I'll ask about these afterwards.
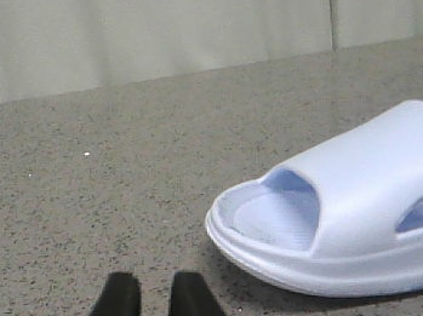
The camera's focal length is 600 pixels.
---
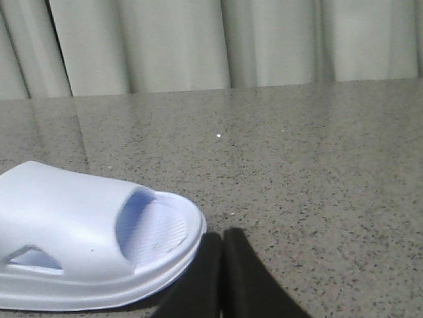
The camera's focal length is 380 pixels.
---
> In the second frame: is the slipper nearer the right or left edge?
Left
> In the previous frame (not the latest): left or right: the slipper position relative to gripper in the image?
Right
